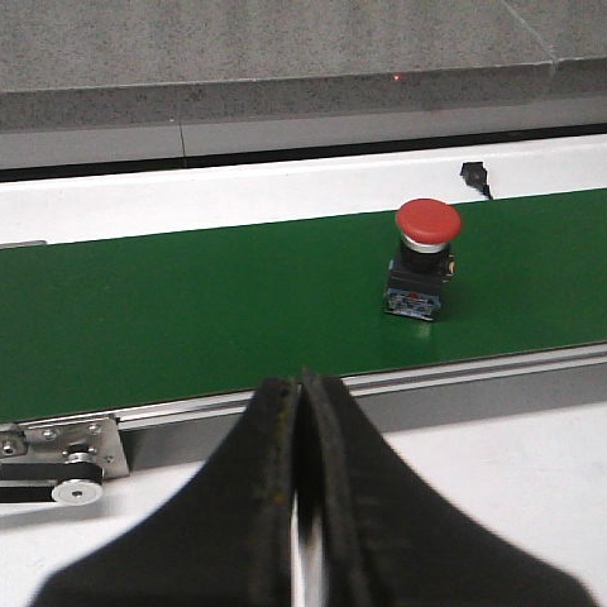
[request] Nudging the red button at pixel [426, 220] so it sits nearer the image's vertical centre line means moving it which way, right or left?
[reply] left
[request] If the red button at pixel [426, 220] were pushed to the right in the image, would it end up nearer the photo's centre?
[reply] no
